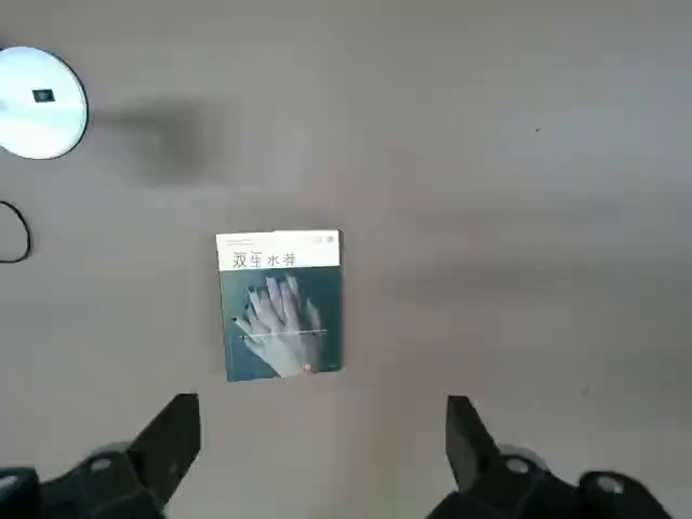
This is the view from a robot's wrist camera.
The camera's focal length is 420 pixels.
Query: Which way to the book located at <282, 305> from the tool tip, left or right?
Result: left
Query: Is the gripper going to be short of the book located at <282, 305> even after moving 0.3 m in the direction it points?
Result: Yes
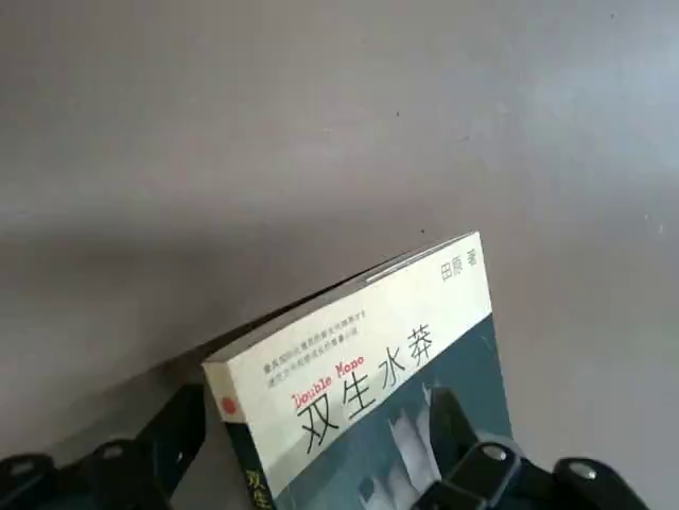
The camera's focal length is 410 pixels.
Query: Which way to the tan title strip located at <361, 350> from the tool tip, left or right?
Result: right
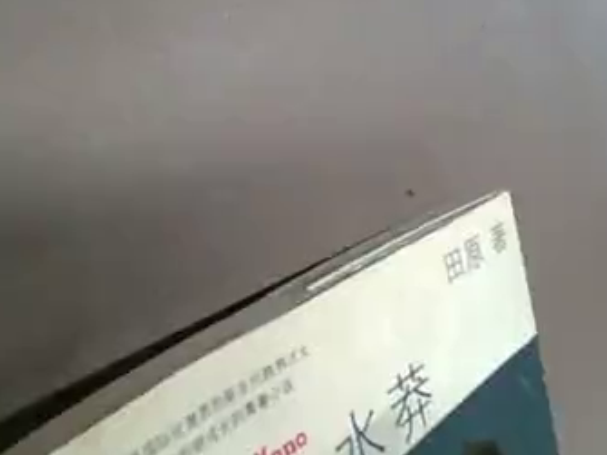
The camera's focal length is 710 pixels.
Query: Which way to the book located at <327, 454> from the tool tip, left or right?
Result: right
